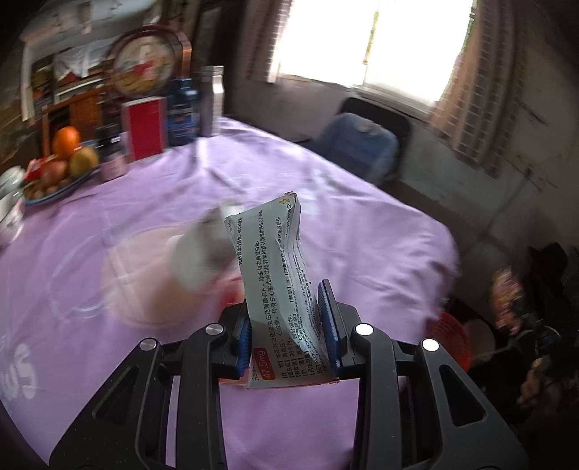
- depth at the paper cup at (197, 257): 18.9 cm
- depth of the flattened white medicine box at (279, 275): 9.2 cm
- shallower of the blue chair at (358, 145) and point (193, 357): Point (193, 357)
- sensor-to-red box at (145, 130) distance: 39.8 cm
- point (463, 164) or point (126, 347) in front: Point (126, 347)
